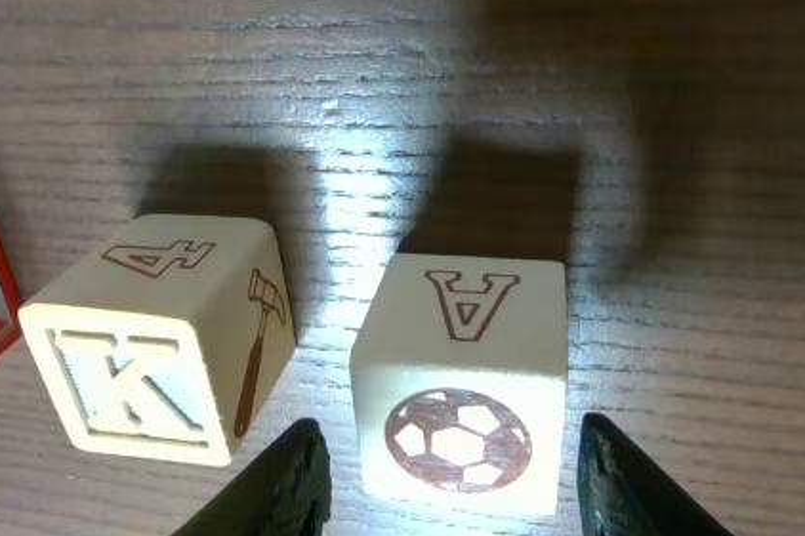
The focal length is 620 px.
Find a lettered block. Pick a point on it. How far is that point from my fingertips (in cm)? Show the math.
Where the fingertips would meet: pixel (439, 468), depth ≈ 9.5 cm
Lettered block: pixel (155, 329), depth ≈ 9.0 cm
Forward = object depth - fingertip depth = 9.0 - 9.5 = -0.5 cm
Right of the fingertips ≈ -4.1 cm
Down from the fingertips ≈ -2.2 cm
Distance = √(forward² + right² + down²) = √((-0.5)² + (-4.1)² + (-2.2)²) = 4.7 cm
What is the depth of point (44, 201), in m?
0.119
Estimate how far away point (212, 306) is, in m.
0.093
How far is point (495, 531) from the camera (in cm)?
14.4
